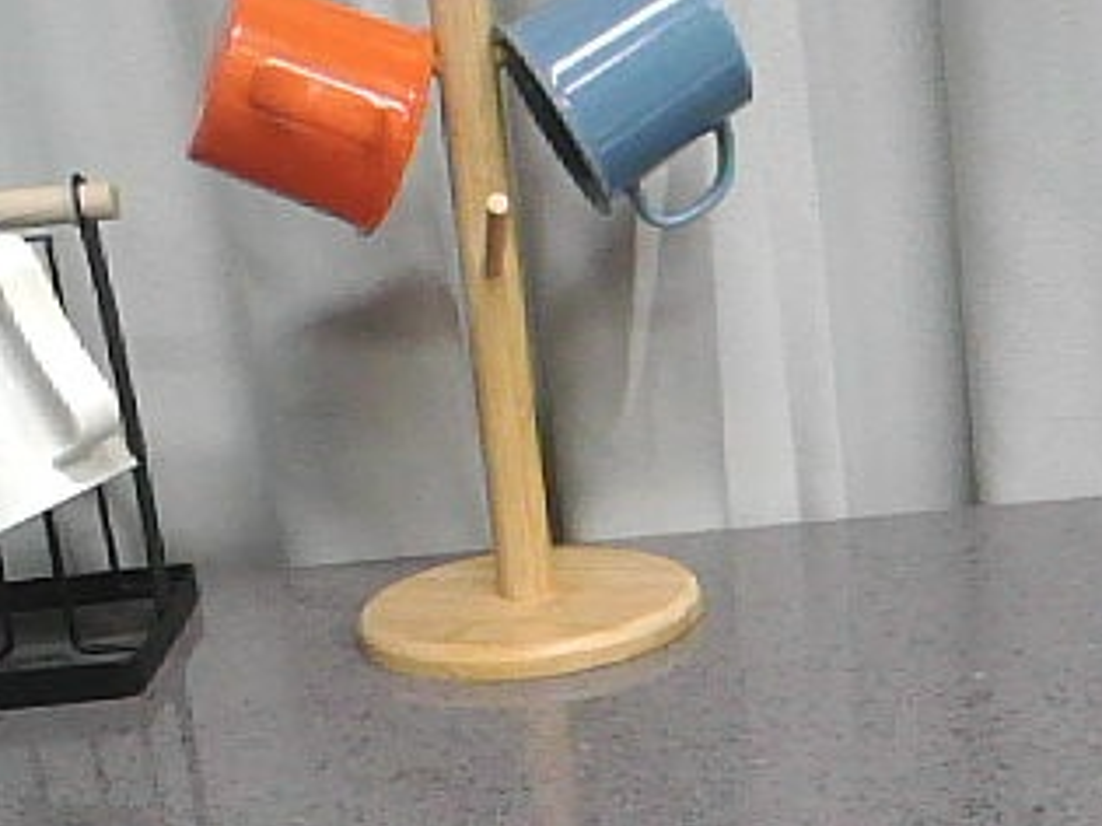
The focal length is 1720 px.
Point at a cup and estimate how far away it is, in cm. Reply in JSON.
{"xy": [313, 99], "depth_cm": 58.5}
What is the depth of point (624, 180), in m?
0.611
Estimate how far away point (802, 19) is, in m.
0.710
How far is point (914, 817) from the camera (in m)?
0.471
